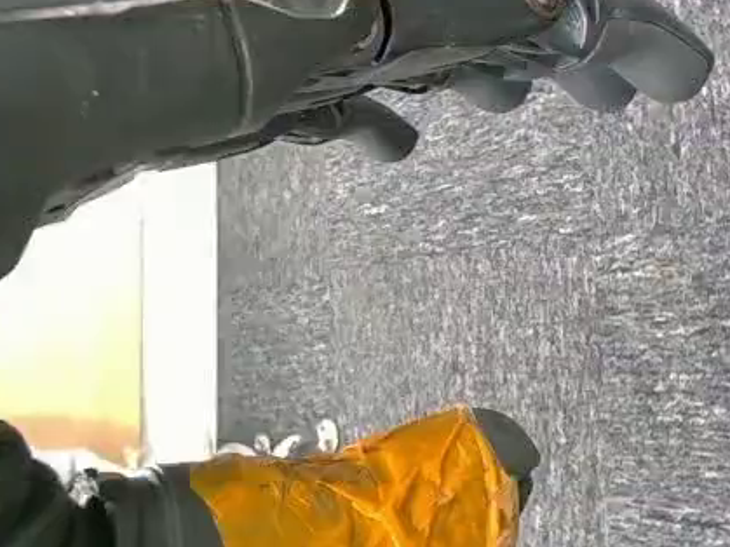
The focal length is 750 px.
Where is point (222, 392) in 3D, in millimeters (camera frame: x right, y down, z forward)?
(-252, 219, 1421)

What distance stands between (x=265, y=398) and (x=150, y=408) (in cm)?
27.1

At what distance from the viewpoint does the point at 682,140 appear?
0.665 metres

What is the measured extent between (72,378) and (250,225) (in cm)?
40.4

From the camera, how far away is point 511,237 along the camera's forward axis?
0.842 m

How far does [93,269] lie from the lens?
4.576ft

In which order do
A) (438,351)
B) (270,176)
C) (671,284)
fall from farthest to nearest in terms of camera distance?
(270,176) → (438,351) → (671,284)

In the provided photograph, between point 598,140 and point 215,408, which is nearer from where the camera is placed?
point 598,140

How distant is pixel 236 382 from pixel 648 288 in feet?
2.855

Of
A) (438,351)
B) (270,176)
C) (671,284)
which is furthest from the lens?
(270,176)

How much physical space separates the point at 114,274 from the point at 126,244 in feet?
0.184

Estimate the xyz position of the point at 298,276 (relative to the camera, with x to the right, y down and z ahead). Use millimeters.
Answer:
(-98, 6, 1213)

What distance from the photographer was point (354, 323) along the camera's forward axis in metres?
1.089

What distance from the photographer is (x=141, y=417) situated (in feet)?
4.744

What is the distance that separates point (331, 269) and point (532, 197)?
40.4cm

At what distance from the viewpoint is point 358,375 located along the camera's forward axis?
107.4cm

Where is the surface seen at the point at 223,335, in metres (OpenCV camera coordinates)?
(-0.247, 0.114, 1.419)

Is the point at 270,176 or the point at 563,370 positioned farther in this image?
the point at 270,176

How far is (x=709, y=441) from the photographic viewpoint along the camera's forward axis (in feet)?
2.055

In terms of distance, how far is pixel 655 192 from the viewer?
68.6 cm

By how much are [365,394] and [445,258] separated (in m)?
0.249

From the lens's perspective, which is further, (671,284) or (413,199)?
(413,199)

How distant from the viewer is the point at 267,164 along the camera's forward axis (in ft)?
4.303
